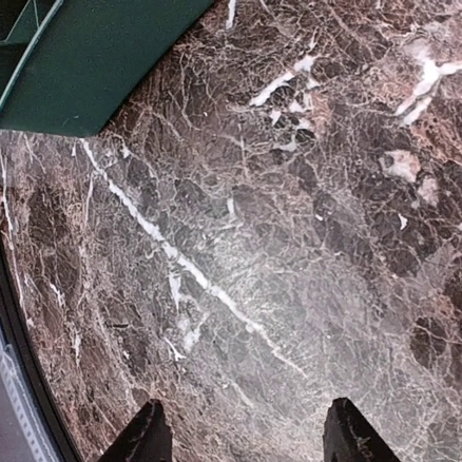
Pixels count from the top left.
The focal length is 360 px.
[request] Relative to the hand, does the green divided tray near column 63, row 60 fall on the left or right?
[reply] Left.
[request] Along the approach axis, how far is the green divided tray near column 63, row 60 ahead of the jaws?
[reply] 13.2 centimeters.
